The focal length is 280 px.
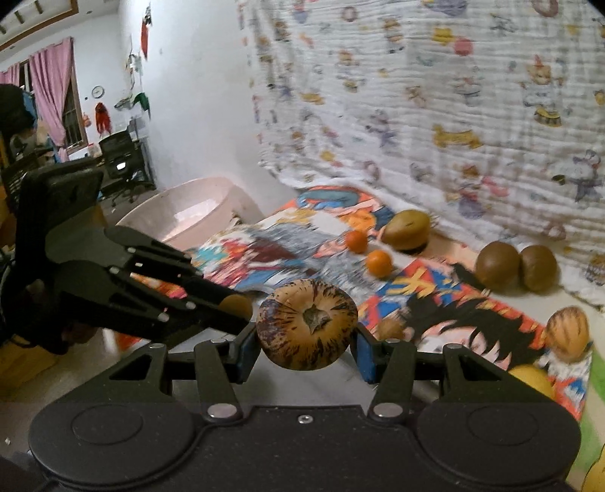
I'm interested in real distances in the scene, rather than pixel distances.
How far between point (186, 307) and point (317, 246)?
0.258m

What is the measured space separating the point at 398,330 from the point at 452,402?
199 mm

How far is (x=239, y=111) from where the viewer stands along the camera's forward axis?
0.783 meters

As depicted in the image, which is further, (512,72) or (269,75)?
(269,75)

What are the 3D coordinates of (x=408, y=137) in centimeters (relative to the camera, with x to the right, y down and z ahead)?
(15.3, -18.5, 37.3)

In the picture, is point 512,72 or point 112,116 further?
point 112,116

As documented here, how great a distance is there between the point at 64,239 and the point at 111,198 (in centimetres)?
403.6

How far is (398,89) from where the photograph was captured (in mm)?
343

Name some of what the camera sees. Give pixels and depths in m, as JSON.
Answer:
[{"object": "pale pink basin", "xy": [189, 216], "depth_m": 1.224}, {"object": "bigger tan purple-streaked round fruit", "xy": [307, 328], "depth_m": 0.122}]

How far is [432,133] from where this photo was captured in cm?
33.9

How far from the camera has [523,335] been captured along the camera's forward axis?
0.224 metres

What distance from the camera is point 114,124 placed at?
337.8 cm

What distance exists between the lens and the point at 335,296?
0.131m

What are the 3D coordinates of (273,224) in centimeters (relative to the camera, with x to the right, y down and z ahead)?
(-5.4, -6.2, 47.2)

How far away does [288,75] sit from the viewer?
0.524 m

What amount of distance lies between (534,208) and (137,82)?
11.305 feet

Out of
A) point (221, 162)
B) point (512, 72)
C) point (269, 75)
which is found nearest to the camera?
point (512, 72)

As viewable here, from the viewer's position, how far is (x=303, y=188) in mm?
621
